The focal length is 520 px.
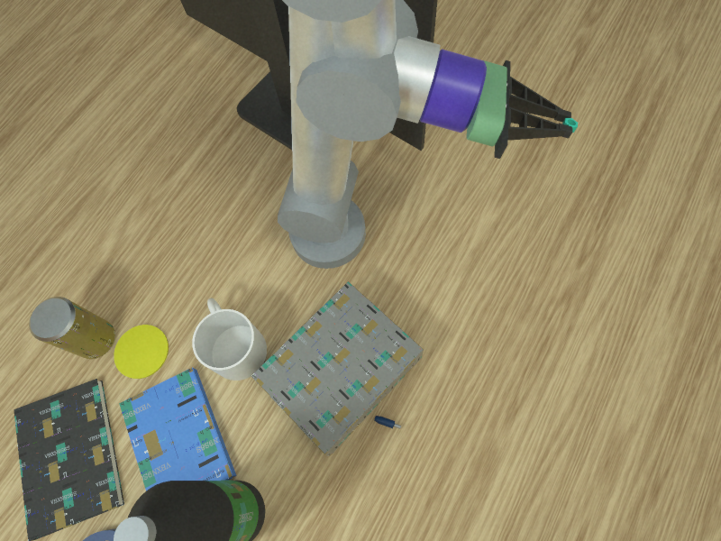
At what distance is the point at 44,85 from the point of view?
104.9cm

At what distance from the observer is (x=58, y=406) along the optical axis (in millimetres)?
785

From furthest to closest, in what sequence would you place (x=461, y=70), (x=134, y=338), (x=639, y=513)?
(x=134, y=338) → (x=639, y=513) → (x=461, y=70)

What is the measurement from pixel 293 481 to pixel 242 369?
0.578ft

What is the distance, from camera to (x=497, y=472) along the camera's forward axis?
28.74 inches

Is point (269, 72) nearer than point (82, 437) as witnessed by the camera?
No

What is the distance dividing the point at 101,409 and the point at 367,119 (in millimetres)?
605

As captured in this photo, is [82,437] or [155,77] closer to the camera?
[82,437]

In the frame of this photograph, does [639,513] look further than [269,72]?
No

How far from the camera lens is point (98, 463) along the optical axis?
0.750m

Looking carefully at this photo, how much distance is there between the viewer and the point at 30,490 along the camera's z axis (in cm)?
74.2

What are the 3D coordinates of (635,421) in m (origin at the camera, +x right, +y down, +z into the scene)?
(0.396, 0.217, 0.744)

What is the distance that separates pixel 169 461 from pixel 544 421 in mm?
544

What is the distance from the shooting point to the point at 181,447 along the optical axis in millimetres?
749

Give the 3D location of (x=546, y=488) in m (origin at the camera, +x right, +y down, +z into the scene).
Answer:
(0.259, 0.302, 0.719)

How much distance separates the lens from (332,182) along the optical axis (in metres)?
0.658

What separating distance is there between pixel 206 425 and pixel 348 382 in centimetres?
22.1

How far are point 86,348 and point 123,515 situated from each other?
0.247 metres

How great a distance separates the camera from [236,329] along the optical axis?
0.827 metres

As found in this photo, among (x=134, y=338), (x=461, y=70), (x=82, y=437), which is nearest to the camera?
(x=461, y=70)

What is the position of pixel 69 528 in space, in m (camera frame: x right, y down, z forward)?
(-0.413, 0.367, 0.735)

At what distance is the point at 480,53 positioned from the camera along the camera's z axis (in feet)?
3.325

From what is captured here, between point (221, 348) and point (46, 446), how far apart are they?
28.5cm
